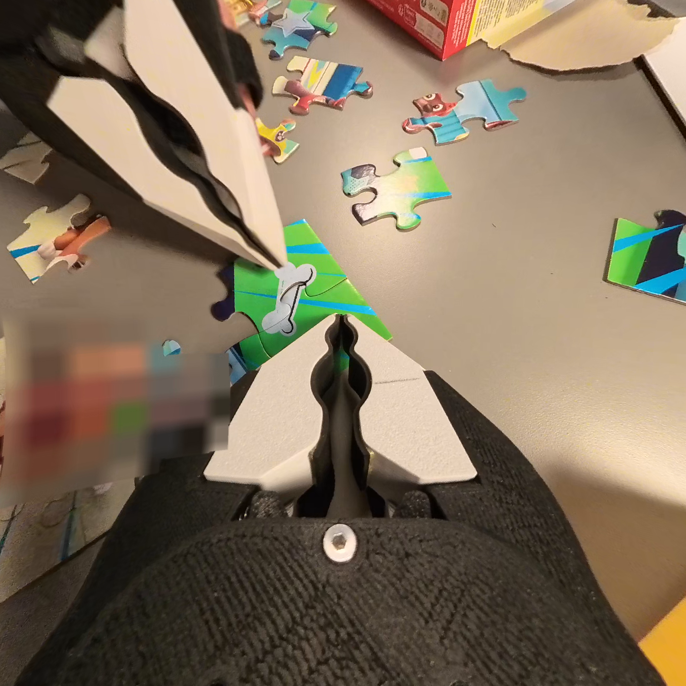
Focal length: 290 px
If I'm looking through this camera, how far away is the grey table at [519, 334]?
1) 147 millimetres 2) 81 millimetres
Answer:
1
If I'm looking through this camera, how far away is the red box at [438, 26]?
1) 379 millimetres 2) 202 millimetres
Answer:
2
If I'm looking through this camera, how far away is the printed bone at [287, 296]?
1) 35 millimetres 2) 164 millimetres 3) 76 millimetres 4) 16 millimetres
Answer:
2
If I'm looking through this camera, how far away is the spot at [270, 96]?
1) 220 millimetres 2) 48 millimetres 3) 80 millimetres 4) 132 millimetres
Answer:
1
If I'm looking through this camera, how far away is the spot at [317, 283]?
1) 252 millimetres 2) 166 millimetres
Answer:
2
